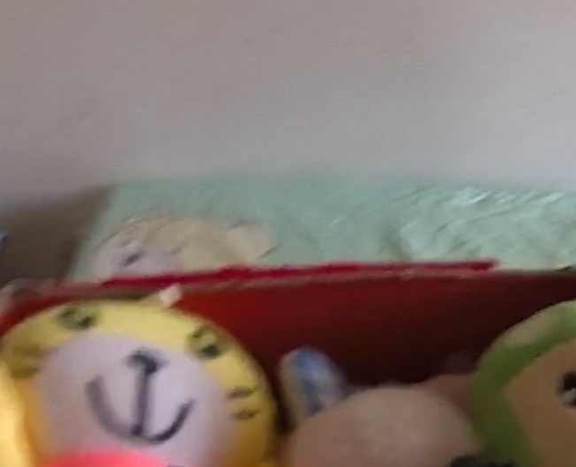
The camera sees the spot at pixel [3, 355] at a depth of 0.228 m.
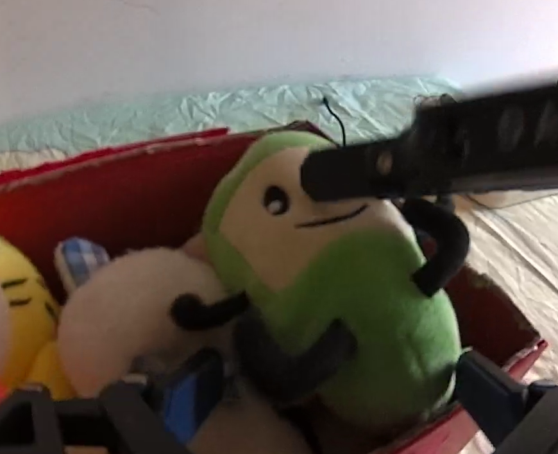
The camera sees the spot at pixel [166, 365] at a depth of 0.156 m.
